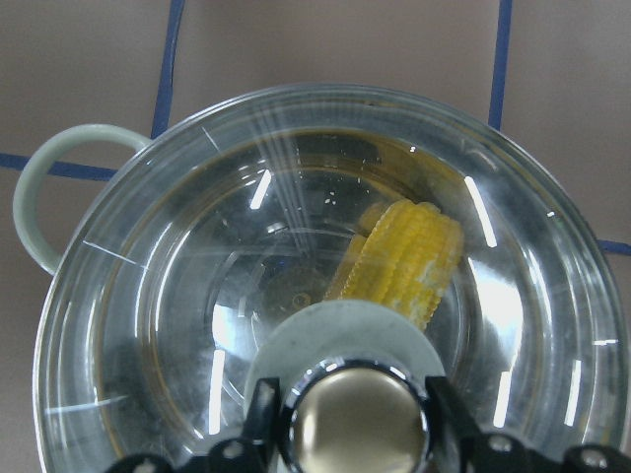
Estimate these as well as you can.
Operator: Please tell me the depth of the spot at pixel (89, 131) as seen from the camera. In millimeters, please.
Robot: Around 199 mm.
Operator: Range to the spot at pixel (566, 232)? In millimeters, please.
Robot: Roughly 201 mm.
Operator: Tell me the distance from the viewpoint to the spot at pixel (576, 265). In millimeters, please.
Robot: It's about 202 mm away.
Operator: Along the viewing direction, how far away is the spot at pixel (382, 272)? In millimeters, please.
Robot: I'd estimate 244 mm.
Operator: Given the spot at pixel (544, 383) and the spot at pixel (72, 360), return the one farther from the camera.
Robot: The spot at pixel (544, 383) is the farther one.
Operator: Estimate the distance from the camera to the spot at pixel (566, 274). In millimeters, please.
Robot: Approximately 205 mm.
Operator: How far is the spot at pixel (382, 272) from the spot at pixel (566, 274)? In millimeters, please.
Robot: Straight line: 86 mm.
